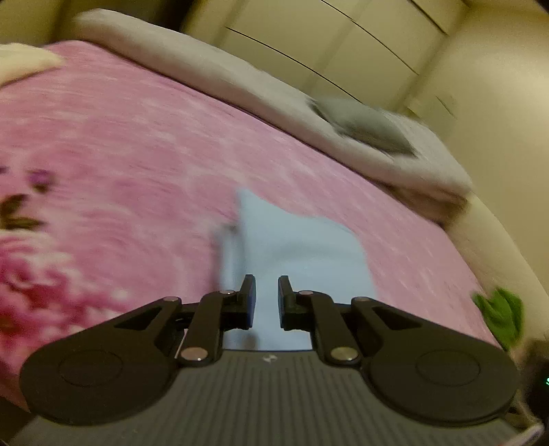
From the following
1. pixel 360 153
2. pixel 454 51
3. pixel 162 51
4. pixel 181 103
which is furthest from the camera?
pixel 454 51

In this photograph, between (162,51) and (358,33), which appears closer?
(162,51)

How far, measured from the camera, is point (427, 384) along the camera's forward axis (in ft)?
0.140

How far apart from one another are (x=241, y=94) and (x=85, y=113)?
512 mm

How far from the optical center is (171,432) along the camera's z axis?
0.034 m

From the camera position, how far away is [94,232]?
206 mm

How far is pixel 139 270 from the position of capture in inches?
8.24

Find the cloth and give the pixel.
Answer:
(302, 260)

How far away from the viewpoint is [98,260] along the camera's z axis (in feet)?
0.622

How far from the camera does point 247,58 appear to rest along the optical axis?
1.752 meters

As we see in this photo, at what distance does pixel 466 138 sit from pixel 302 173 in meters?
1.537

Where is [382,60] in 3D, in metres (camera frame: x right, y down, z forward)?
(0.991, -1.432, 1.762)

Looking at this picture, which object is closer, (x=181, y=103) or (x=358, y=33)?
(x=181, y=103)

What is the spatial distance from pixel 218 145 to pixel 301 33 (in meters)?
1.806

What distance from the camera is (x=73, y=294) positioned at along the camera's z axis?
154 millimetres

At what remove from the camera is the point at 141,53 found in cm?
63.1

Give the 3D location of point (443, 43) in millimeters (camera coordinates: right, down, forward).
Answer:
(1660, -1713, 1557)

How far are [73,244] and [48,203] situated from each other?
6.4 cm
